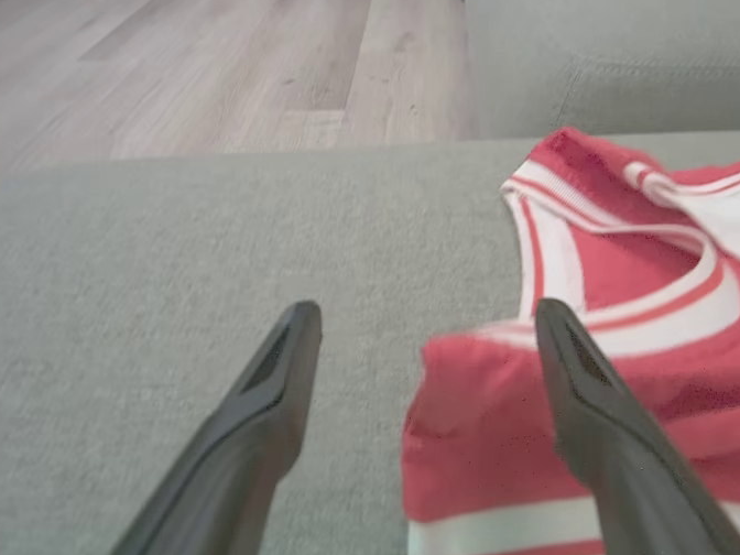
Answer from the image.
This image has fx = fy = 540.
1. I want to know how far pixel (406,55) is from the camera. Answer in centimetres.
130.9 cm.
2. What's the distance from my viewpoint to pixel (63,295), in centimetres?
23.0 cm.
3. Distance between pixel (515,76) and pixel (166,14) please
Answer in centimetres.
145.7 cm.
4. How far away from the viewer does pixel (420,155) sit, in centimetres?
29.3 cm.
5. Could you tell me how far apart pixel (406,55) and pixel (420,155) really are, in centimetres?
112.4 cm.
